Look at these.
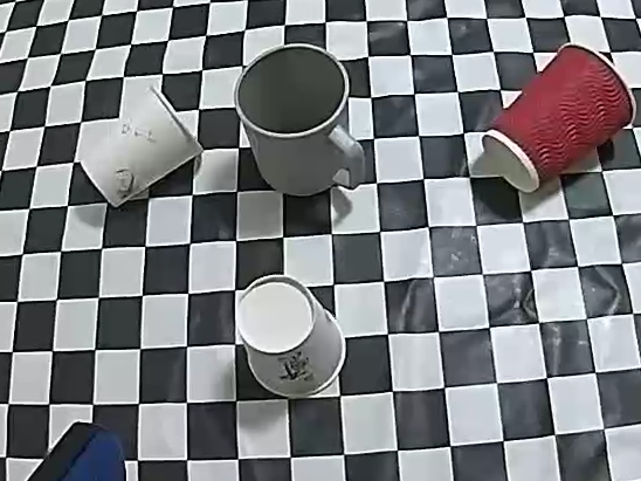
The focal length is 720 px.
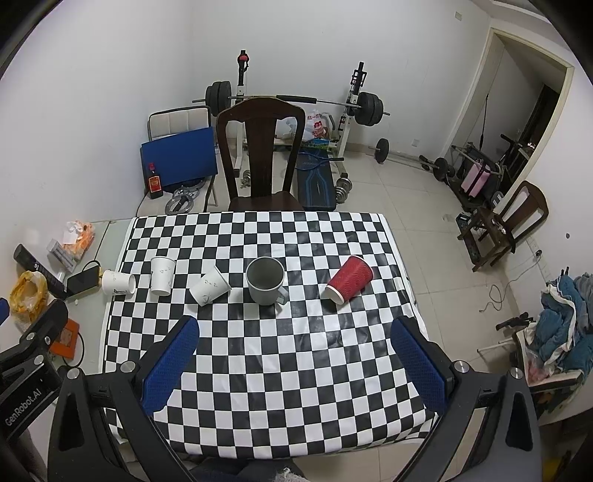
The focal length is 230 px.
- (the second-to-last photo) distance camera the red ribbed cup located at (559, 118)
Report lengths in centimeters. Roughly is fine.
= 52
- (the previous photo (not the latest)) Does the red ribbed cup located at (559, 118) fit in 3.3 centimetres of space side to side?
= No
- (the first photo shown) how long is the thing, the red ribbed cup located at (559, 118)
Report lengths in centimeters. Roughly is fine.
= 12
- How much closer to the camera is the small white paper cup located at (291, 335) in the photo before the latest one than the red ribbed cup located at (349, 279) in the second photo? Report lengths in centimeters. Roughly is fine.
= 8
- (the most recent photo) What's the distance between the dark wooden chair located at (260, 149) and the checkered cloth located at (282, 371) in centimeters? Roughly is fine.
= 92
